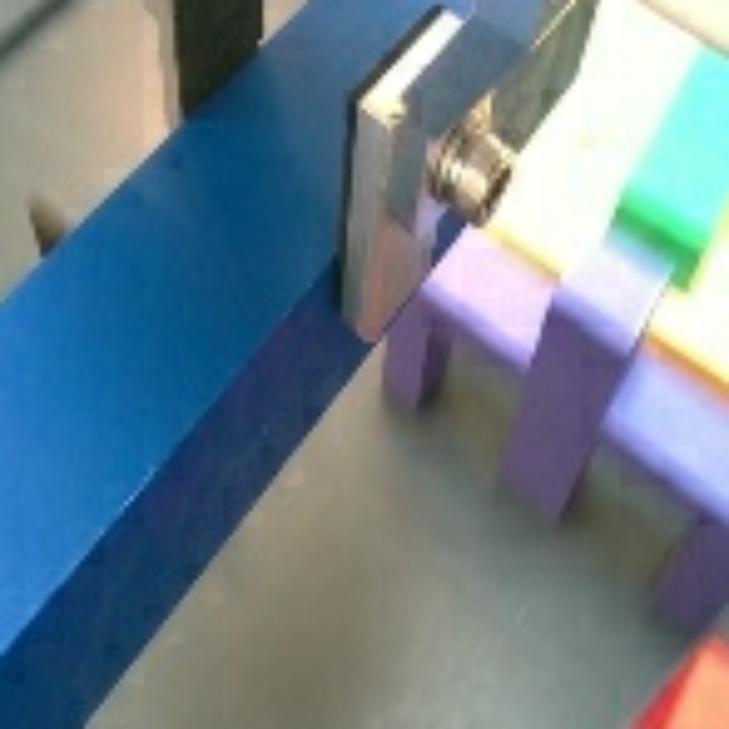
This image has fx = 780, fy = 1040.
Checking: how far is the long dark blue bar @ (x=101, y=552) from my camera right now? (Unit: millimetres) That's 104 millimetres.
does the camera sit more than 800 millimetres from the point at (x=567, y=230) nope
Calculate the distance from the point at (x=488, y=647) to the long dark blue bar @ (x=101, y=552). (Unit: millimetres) My estimate is 249 millimetres.
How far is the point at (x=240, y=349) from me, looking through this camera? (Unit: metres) Close to 0.120 metres.
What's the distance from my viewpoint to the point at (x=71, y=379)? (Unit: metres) I'd say 0.113 metres.
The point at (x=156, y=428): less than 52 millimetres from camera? nope
